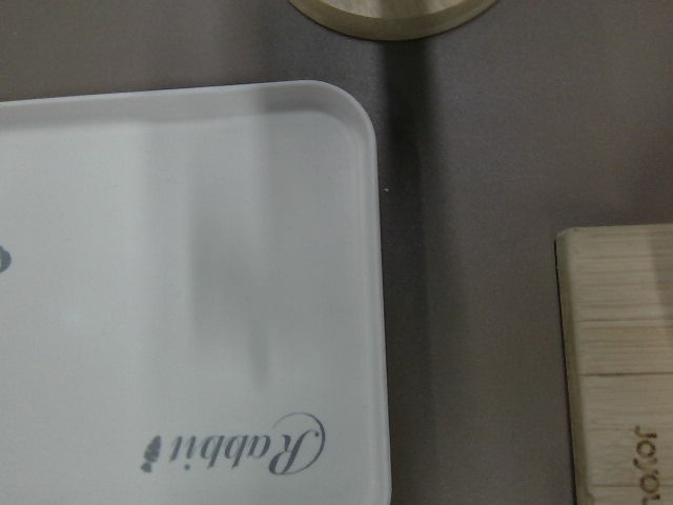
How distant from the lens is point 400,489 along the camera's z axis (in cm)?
21.9

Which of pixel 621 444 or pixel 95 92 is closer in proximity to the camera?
pixel 621 444

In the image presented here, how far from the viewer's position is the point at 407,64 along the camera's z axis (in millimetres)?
249

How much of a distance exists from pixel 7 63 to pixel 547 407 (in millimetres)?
335

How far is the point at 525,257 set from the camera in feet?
0.752

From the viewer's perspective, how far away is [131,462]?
23.2cm

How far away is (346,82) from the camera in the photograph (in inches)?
9.91

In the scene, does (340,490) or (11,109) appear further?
(11,109)

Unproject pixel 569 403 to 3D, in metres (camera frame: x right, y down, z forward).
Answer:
(0.104, 0.068, 0.217)

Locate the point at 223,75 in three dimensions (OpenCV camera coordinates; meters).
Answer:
(-0.061, -0.094, 0.259)

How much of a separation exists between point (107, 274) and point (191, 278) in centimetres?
4.5

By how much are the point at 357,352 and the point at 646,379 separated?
124mm

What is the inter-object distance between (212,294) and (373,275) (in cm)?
8.0

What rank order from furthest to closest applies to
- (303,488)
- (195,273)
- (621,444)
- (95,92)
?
(95,92) → (195,273) → (303,488) → (621,444)

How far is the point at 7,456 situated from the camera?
0.784ft

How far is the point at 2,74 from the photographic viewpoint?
27.2 cm

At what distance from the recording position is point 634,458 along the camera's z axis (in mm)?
201

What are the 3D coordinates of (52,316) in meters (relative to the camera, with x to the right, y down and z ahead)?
(-0.146, 0.033, 0.248)

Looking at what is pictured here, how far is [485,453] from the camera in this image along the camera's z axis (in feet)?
0.715

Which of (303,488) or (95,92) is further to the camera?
(95,92)

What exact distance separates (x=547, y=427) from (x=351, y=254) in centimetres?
11.8

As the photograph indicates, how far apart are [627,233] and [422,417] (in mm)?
123

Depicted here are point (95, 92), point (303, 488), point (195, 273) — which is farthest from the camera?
point (95, 92)
